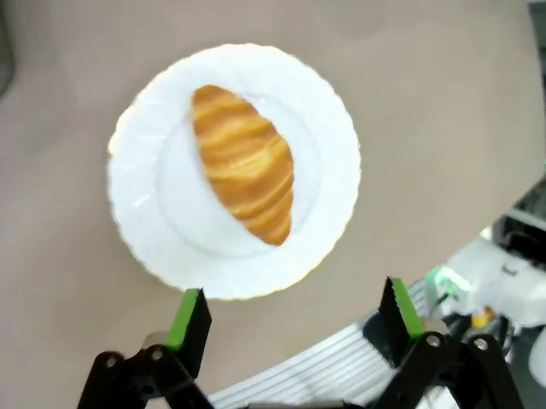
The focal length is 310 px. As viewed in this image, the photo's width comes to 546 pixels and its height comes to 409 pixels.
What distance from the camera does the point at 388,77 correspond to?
0.289 metres

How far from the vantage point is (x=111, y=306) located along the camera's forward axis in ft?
0.851

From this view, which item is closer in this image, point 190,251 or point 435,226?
point 190,251

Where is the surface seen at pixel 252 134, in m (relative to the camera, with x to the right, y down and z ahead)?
(-0.015, -0.055, 0.224)

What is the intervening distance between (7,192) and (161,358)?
0.752 ft

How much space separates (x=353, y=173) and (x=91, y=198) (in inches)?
9.40

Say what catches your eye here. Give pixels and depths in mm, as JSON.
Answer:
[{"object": "croissant", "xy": [242, 161], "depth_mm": 221}]

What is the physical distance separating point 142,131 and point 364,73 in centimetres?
21.4

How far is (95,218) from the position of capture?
0.768 feet

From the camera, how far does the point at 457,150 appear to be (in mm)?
351

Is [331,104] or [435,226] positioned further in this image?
[435,226]

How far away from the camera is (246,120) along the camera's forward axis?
22.3 centimetres

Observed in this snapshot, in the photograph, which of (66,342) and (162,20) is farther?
(66,342)

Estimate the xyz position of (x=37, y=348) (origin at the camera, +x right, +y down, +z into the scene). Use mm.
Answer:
(-255, 152, 240)

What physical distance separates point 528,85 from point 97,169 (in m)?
0.647

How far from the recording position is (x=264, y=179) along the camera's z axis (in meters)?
0.227

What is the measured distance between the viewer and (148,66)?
0.706 ft

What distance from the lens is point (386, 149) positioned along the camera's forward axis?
0.312m
